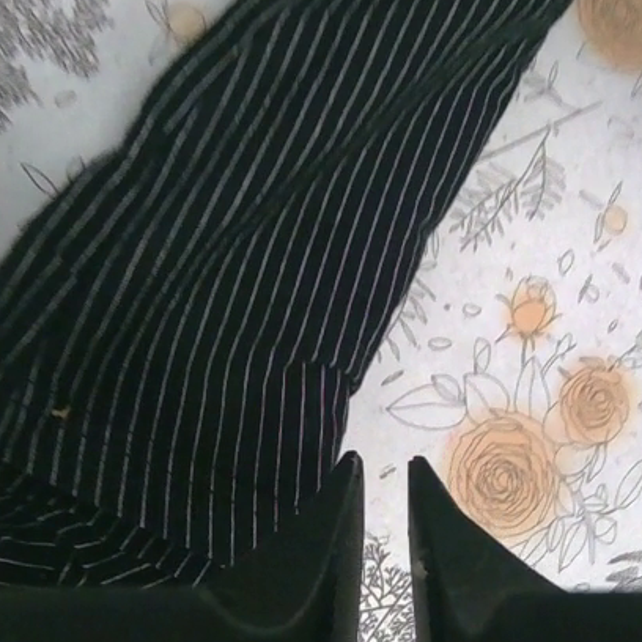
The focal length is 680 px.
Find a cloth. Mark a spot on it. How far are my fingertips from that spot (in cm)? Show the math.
Where the fingertips would meet: pixel (388, 469), depth ~ 14.9 cm
Cloth: pixel (114, 406), depth ~ 16.6 cm
Forward = object depth - fingertip depth = 16.6 - 14.9 = 1.7 cm
Right of the fingertips ~ -6.8 cm
Down from the fingertips ~ -1.3 cm
Total distance = sqrt(forward**2 + right**2 + down**2) = sqrt(1.7**2 + (-6.8)**2 + (-1.3)**2) = 7.1 cm
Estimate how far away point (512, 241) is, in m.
0.221
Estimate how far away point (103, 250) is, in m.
0.167
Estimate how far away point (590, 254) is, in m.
0.231
